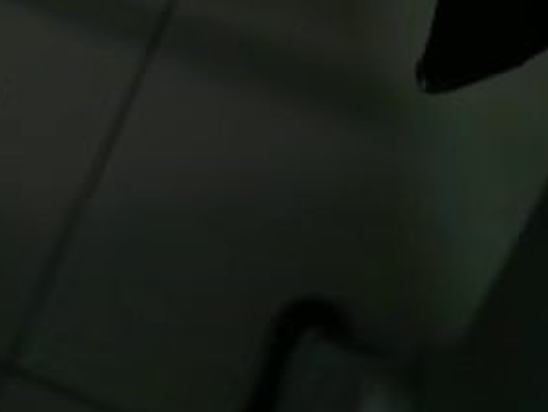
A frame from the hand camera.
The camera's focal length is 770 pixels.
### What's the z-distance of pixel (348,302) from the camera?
60 cm

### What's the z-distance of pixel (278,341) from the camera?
58 cm

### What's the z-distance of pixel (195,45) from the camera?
65 cm

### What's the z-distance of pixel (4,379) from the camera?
55 cm

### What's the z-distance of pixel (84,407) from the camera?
55 cm

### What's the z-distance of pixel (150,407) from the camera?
56 cm

